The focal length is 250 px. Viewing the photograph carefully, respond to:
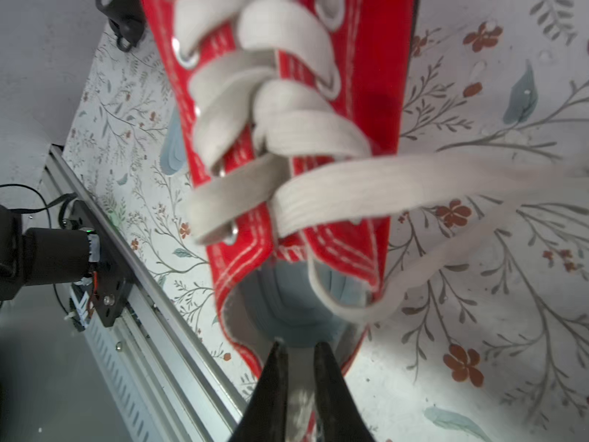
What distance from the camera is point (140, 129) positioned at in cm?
32.8

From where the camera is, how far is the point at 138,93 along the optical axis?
0.341 m

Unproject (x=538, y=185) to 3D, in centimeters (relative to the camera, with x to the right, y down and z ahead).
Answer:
(12.1, -1.6, 11.9)

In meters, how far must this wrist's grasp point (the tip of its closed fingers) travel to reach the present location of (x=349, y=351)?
0.018

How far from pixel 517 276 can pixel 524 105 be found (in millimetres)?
82

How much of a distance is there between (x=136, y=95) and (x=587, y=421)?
0.483m

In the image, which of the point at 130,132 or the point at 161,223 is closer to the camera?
the point at 161,223

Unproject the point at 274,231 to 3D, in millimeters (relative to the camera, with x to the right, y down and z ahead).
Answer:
(-5, 2, 63)

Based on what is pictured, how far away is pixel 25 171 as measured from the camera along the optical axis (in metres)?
0.494

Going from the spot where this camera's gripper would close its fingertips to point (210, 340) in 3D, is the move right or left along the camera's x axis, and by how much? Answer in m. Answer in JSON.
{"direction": "left", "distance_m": 0.077}

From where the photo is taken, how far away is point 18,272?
263 mm

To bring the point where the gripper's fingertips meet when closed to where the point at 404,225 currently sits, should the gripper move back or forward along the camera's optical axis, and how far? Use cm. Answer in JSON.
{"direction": "forward", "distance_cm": 5.3}

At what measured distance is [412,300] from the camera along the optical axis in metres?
0.143

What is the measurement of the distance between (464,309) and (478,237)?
36 millimetres

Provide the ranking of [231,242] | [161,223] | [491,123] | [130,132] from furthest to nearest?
[130,132], [161,223], [491,123], [231,242]

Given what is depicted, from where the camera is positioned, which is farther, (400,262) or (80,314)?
(80,314)

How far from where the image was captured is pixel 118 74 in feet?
1.246

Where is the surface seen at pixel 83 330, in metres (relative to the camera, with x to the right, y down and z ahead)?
(-0.284, 0.138, 0.344)

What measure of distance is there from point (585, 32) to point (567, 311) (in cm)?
12.5

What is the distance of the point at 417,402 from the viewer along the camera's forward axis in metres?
0.137

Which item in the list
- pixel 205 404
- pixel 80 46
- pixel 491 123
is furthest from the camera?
pixel 80 46

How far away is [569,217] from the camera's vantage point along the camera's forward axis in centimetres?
11.2

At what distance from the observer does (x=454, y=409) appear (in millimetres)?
128

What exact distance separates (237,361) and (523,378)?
0.182 meters

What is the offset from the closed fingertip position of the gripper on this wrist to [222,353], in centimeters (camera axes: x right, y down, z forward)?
(-6.4, 5.6, 11.8)

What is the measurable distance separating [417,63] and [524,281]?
13.1 cm

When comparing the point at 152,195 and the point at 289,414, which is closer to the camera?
the point at 289,414
